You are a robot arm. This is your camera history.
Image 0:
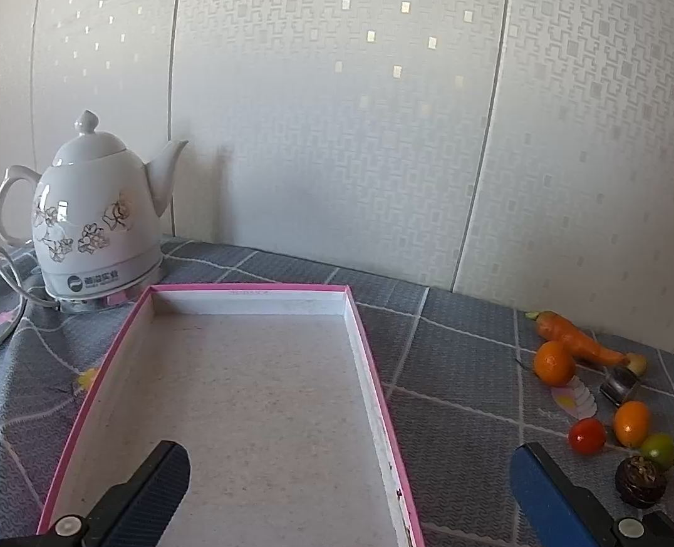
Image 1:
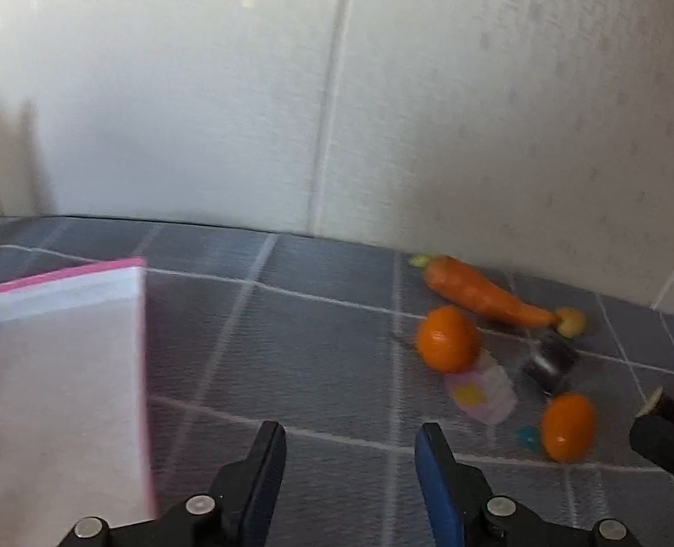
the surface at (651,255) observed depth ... 0.309 meters
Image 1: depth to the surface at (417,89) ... 0.263 meters
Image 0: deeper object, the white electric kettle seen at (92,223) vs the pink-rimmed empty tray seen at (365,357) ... the white electric kettle
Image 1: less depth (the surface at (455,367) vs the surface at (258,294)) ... the surface at (455,367)
